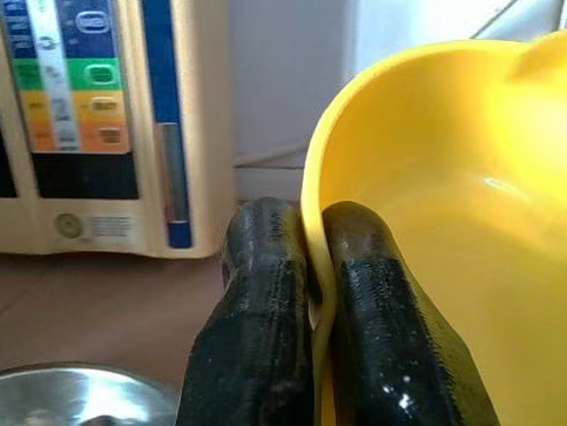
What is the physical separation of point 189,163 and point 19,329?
0.147 metres

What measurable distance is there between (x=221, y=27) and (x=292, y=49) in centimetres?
11.5

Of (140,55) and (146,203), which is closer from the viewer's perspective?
(140,55)

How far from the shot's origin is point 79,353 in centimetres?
27.1

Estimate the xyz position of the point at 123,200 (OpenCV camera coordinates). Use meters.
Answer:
(-0.106, -0.009, 0.310)

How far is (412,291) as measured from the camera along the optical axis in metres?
0.068

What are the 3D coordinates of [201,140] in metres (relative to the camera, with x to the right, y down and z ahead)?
(-0.052, -0.046, 0.297)

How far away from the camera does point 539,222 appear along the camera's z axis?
15.0 centimetres

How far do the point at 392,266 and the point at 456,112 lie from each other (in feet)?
0.288

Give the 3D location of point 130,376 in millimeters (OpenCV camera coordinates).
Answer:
(-68, 73, 211)

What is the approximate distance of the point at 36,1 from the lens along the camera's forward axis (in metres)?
0.265

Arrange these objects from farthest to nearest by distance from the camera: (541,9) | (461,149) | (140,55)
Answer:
(541,9) → (140,55) → (461,149)

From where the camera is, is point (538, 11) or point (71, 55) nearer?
point (71, 55)

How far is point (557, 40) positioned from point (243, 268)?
11.7 centimetres

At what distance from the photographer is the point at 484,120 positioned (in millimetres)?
146

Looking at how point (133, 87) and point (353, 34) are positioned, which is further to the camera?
point (353, 34)

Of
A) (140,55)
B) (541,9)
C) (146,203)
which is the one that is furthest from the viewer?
(541,9)

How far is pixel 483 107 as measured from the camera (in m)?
0.144

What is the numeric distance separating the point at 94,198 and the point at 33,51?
0.316 ft

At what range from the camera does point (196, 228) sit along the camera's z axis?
12.53 inches

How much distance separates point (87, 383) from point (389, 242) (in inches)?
7.15

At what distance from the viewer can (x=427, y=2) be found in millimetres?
397

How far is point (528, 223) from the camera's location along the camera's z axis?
15.1cm
